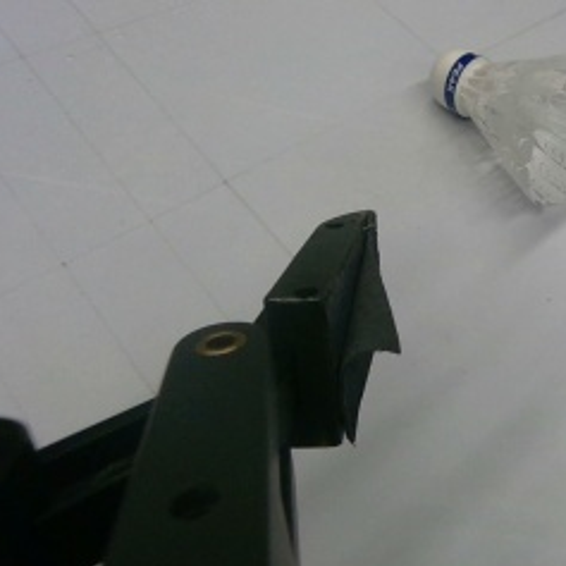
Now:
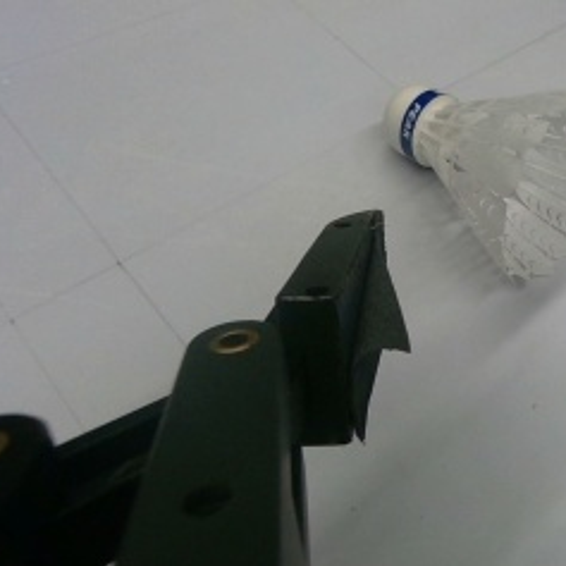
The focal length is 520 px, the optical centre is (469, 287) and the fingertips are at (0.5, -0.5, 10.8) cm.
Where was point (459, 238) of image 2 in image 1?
[490, 173]
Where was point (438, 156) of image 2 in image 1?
[476, 107]
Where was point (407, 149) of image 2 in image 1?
[449, 101]
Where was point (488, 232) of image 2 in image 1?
[518, 164]
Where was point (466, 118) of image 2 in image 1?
[499, 76]
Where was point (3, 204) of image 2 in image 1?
[131, 135]
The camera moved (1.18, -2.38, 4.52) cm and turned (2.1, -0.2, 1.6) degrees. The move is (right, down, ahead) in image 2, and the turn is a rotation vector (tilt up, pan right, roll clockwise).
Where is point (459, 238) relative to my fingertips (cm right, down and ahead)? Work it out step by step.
Match in image 1: (490, 173)
Lens distortion: small
With the camera's turn undone = (490, 173) rotated by (-2.1, 0.2, -1.6) degrees = (489, 192)
Shift in y = 192 - 238 = -46 px
Pixels from centre = 192 - 287 = -95 px
Depth = (focal length * move down - pixels from centre * move ahead) / shift = (520 * (-2.38) - (-95) * 4.52) / (-46) = (-1237.6 - (-429.4)) / (-46) = -808.2 / (-46) = 17.6 cm
Right of the camera = (x - centre x) * depth / focal length = (459 - 469) * 17.6 / 520 = -0.3 cm
Down from the camera = (y - centre y) * depth / focal length = (238 - 287) * 17.6 / 520 = -1.7 cm
From the fingertips = (right, down, depth) - fingertips = (-0.3, -1.7, 17.6) - (0.5, -0.5, 10.8) = (-0.8, -1.2, 6.8) cm
Would the fingertips close on that exact spot? no
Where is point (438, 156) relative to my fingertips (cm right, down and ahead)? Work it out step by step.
Match in image 1: (476, 107)
Lens distortion: small
With the camera's turn undone = (476, 107) rotated by (-2.1, 0.2, -1.6) degrees = (473, 128)
Shift in x = 473 - 438 = 35 px
Pixels from centre = 473 - 469 = 4 px
Depth = (focal length * move right - pixels from centre * move ahead) / shift = (520 * 1.18 - 4 * 4.52) / 35 = (613.6 - 18.08) / 35 = 595.52 / 35 = 17.0 cm
Right of the camera = (x - centre x) * depth / focal length = (438 - 469) * 17.0 / 520 = -1.0 cm
Down from the camera = (y - centre y) * depth / focal length = (156 - 287) * 17.0 / 520 = -4.3 cm
From the fingertips = (right, down, depth) - fingertips = (-1.0, -4.3, 17.0) - (0.5, -0.5, 10.8) = (-1.5, -3.8, 6.2) cm
Would the fingertips close on that exact spot? no
